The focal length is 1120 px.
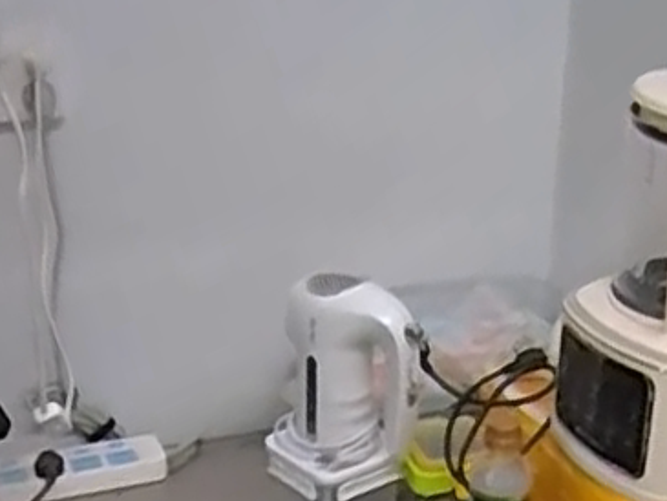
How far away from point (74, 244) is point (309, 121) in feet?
1.353

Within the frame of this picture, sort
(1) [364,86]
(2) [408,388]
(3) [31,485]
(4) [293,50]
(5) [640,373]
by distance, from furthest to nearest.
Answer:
1. (1) [364,86]
2. (4) [293,50]
3. (3) [31,485]
4. (2) [408,388]
5. (5) [640,373]

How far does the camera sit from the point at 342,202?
6.271 feet

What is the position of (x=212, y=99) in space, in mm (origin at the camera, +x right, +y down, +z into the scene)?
(-169, -211, 1581)

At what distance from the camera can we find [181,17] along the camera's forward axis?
4.644ft

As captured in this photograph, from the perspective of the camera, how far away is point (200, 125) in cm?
160.3

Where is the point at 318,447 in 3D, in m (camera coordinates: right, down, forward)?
(-0.015, 0.197, 1.114)

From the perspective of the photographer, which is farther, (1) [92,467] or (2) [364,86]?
(2) [364,86]

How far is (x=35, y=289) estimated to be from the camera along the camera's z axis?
1.268 meters

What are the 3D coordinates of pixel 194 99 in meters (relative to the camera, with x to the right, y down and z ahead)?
(-0.193, -0.209, 1.564)

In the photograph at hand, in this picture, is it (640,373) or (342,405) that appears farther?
(342,405)

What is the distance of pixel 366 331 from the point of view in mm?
1101

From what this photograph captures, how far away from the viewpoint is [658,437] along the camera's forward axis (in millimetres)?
930

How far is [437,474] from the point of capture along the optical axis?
113.7 cm

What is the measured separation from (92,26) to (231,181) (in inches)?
17.06

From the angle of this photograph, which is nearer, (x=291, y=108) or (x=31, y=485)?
(x=31, y=485)

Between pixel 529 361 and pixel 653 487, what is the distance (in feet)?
0.866

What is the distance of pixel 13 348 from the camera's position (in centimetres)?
130.2

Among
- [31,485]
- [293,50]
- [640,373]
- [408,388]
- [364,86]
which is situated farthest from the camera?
[364,86]

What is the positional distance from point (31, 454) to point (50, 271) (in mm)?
216

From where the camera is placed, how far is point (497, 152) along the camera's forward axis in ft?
6.610

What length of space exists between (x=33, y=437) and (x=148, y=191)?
0.474 m

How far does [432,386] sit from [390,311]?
0.170 m
